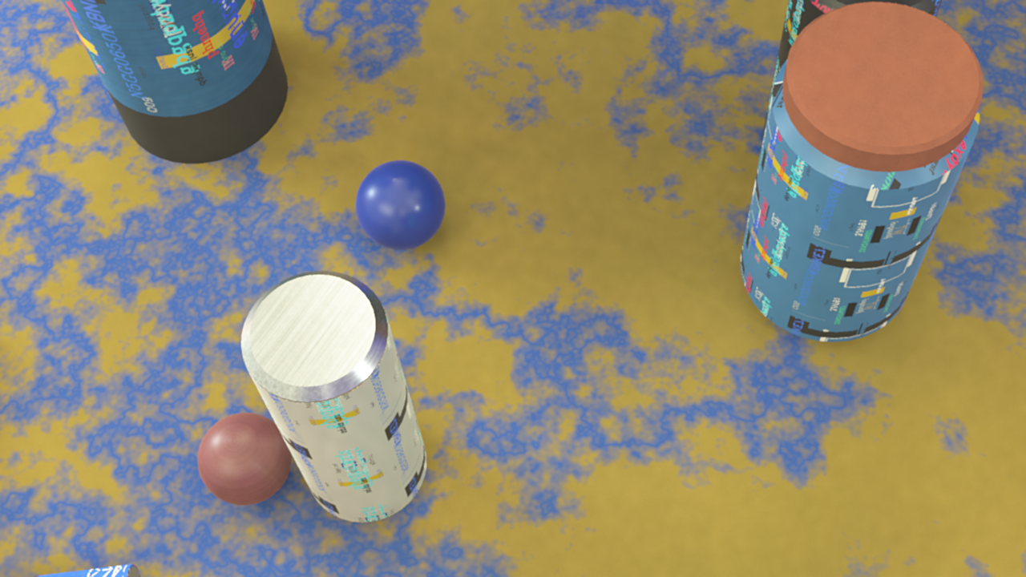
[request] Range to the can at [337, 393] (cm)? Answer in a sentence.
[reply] Measured from the camera, the can at [337, 393] is 45.6 cm away.
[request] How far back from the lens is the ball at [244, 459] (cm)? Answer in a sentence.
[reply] From the look of it, the ball at [244, 459] is 54.6 cm from the camera.
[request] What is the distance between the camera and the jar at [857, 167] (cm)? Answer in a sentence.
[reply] From the lens, the jar at [857, 167] is about 48.2 cm away.
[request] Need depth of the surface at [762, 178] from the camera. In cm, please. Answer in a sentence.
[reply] The image puts the surface at [762, 178] at a depth of 53.9 cm.
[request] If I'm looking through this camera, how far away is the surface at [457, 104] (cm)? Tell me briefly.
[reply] The scene depth at the surface at [457, 104] is 67.9 cm.
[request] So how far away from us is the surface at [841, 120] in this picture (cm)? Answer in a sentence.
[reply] From where the picture was taken, the surface at [841, 120] is about 47.8 cm away.
